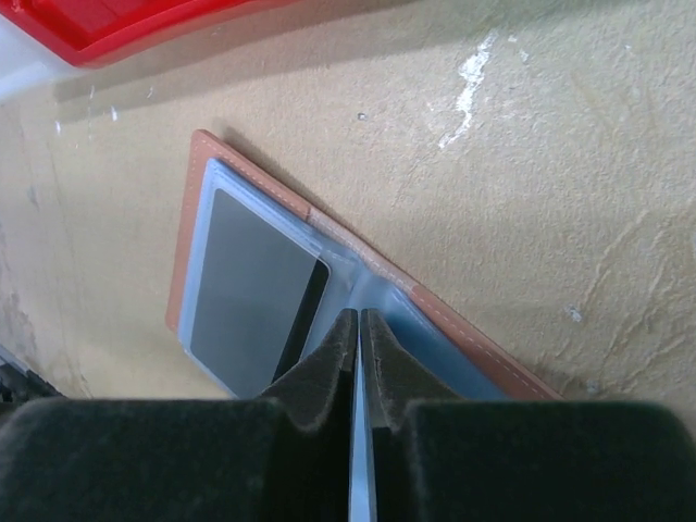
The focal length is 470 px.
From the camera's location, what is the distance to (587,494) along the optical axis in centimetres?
2.9

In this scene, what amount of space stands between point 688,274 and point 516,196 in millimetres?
41

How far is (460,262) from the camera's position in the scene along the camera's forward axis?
13.0 cm

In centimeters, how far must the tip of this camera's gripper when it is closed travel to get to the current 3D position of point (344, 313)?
1.6

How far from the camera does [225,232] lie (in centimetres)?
18.1

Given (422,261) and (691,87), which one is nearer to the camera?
(691,87)

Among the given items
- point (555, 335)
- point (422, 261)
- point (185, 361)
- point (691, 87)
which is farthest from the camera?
point (185, 361)

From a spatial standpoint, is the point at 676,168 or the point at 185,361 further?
the point at 185,361

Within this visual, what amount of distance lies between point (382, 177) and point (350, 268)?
31 mm

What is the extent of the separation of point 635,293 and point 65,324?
1.257 ft

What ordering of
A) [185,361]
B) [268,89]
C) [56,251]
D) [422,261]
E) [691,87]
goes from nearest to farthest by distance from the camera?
[691,87] → [422,261] → [268,89] → [185,361] → [56,251]

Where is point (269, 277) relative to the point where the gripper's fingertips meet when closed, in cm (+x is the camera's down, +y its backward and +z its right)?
(-1.2, -2.3, -3.2)

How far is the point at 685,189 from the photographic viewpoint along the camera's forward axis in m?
0.092

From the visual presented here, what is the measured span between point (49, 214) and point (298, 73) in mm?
255

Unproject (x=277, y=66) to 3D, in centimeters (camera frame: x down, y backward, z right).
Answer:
(-6.3, -15.6, -2.3)

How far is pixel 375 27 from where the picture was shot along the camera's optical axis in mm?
129

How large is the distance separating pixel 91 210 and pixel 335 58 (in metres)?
0.203

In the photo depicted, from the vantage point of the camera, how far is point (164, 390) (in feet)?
0.915

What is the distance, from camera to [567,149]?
105 millimetres

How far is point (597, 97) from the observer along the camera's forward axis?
9.8cm

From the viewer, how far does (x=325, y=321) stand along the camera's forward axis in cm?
16.4

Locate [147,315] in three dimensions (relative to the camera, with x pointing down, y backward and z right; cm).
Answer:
(3.1, -26.6, -11.2)

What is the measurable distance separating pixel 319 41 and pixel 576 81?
7.6cm

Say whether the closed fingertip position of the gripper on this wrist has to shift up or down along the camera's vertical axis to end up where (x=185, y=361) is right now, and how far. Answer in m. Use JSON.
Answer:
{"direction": "down", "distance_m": 0.035}

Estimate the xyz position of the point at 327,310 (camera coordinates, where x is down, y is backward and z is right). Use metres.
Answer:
(0.017, -0.162, -0.007)

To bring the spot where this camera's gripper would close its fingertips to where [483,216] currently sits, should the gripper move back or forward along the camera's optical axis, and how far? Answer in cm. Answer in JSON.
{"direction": "back", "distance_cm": 2.7}

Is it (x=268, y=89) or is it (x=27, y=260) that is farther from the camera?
(x=27, y=260)
